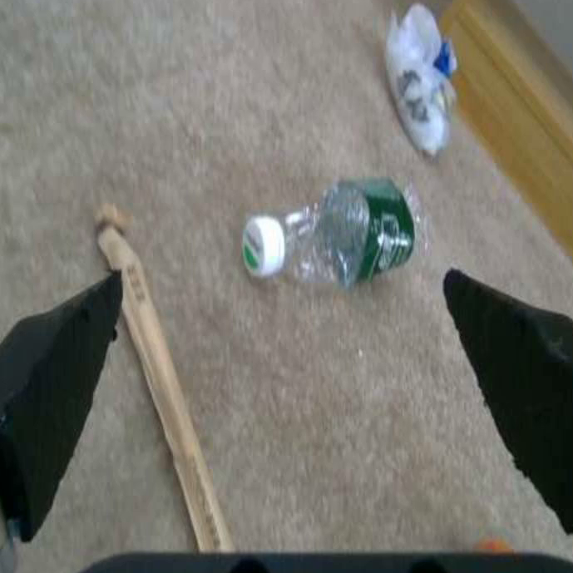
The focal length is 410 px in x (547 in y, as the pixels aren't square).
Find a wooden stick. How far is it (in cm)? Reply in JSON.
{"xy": [165, 389], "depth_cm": 23.9}
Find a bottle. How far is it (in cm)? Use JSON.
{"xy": [336, 234], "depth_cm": 32.6}
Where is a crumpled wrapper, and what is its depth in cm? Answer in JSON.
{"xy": [422, 76], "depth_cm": 50.1}
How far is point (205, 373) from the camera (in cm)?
26.6
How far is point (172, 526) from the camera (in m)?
0.222
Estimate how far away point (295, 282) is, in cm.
34.2
